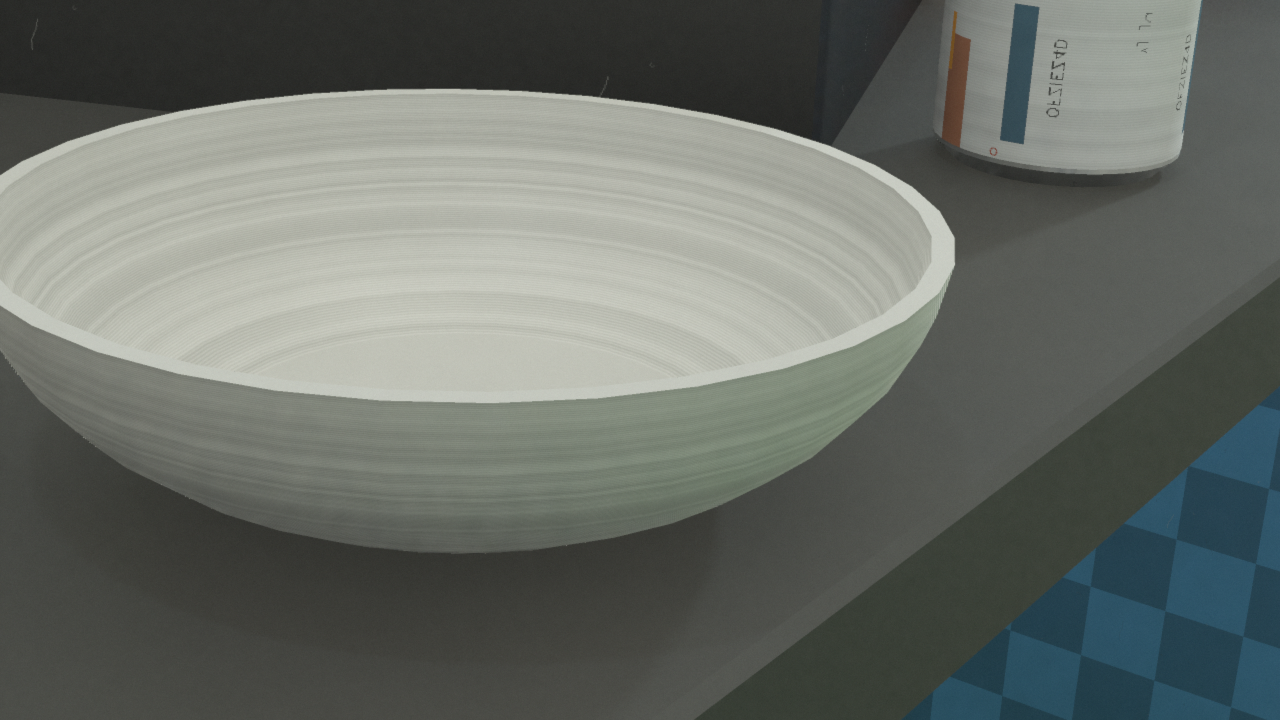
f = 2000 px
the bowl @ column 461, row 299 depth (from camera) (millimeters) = 317
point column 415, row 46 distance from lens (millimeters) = 421
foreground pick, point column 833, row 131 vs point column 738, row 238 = point column 738, row 238
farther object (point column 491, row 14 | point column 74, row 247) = point column 491, row 14
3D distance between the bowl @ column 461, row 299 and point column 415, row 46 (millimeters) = 120
